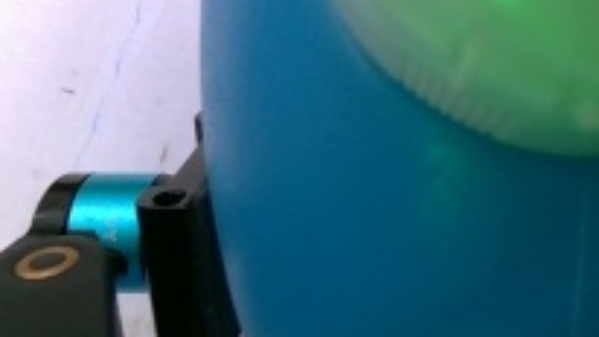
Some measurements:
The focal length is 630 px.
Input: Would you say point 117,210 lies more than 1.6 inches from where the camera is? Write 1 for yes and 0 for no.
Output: 1
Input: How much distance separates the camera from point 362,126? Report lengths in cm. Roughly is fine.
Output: 6
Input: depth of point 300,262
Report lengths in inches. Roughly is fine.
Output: 3
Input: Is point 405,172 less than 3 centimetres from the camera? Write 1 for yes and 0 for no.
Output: 0
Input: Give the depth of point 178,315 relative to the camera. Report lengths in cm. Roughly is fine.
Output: 9
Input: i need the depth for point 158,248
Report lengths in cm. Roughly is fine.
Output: 9
